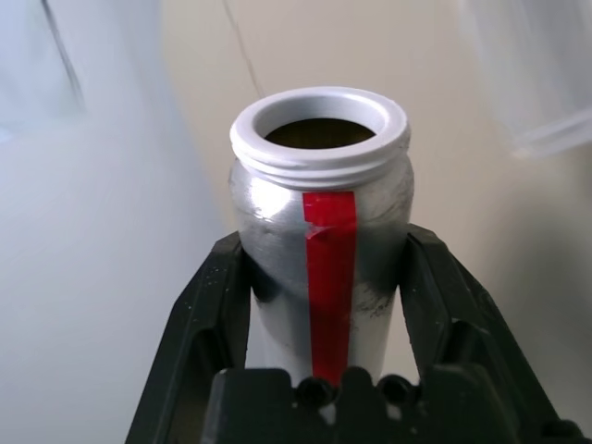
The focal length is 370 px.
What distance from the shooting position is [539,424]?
60 millimetres

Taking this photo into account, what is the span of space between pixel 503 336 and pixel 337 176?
47 millimetres

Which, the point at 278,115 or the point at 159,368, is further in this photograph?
the point at 278,115

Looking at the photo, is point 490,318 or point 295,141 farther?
point 295,141

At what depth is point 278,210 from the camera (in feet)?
0.28

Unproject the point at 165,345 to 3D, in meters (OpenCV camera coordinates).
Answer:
(-0.027, 0.025, 0.076)

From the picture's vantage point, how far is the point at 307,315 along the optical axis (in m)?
0.10

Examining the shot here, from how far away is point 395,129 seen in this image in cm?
8.4

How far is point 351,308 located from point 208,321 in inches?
1.56

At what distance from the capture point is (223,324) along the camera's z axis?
8.1 cm

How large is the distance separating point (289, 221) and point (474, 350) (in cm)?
4.8

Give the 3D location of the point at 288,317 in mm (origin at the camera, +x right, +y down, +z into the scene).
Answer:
(-2, 26, 104)

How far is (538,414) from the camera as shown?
0.06 m

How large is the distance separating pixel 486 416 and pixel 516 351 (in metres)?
0.02

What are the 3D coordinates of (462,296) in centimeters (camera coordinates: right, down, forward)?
(3.8, 1.6, 8.2)

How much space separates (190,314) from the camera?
83mm

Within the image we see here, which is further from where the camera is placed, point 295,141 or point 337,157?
point 295,141

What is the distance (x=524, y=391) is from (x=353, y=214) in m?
0.05

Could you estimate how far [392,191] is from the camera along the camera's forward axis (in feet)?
0.28

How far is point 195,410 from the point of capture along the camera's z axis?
0.07 meters

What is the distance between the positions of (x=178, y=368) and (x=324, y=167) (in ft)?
0.16
